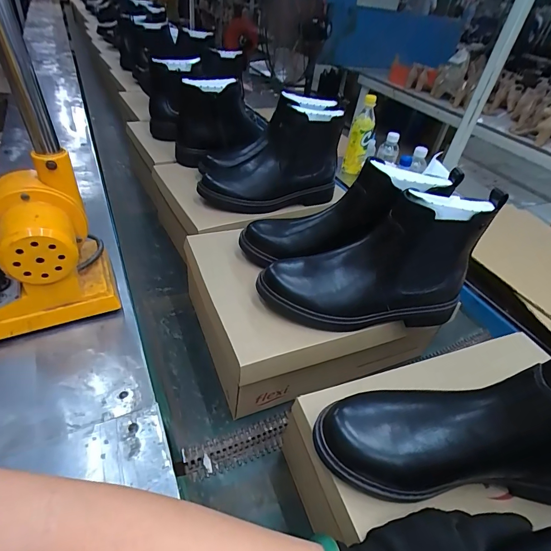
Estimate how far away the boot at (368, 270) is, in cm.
44.5
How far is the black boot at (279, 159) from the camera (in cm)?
65.6
